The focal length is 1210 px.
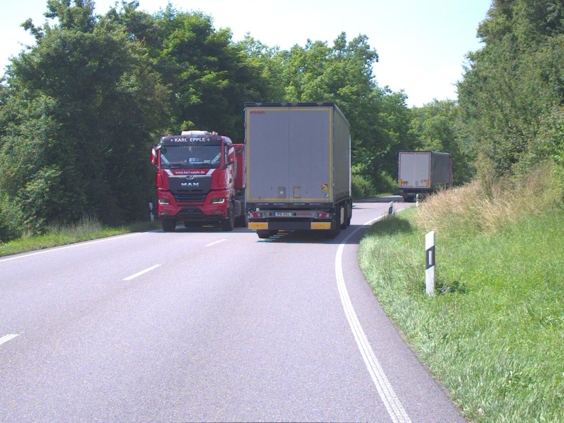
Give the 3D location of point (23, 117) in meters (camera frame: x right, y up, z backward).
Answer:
(-9.81, 3.53, -45.72)

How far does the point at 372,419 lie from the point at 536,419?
48.5 inches

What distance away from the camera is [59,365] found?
10.4 m

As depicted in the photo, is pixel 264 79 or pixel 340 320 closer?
pixel 340 320

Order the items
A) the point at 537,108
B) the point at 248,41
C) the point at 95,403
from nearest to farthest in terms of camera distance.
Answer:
the point at 95,403, the point at 537,108, the point at 248,41

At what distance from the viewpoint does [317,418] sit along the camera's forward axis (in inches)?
323

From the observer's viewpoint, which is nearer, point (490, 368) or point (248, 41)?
point (490, 368)

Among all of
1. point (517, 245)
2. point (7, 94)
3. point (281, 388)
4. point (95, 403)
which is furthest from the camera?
point (7, 94)

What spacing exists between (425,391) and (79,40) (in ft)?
120

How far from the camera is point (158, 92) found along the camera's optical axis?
51207 mm

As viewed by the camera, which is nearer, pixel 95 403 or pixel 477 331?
pixel 95 403

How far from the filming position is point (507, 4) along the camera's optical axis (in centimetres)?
7317

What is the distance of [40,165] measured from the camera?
43.0 meters

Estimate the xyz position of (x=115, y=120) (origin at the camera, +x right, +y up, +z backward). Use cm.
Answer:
(-647, 353, -4675)

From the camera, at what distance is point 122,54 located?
4630 cm

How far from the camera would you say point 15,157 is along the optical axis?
144 feet

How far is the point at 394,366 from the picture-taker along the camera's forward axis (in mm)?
10621

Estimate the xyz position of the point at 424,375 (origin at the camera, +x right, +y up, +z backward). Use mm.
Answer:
(1182, -1355, -10047)

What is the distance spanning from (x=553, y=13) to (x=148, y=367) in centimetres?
5854

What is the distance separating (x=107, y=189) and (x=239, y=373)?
36.3 m

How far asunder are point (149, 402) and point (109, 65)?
128 ft

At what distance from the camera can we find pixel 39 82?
45.1 metres

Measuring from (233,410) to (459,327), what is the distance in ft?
13.9
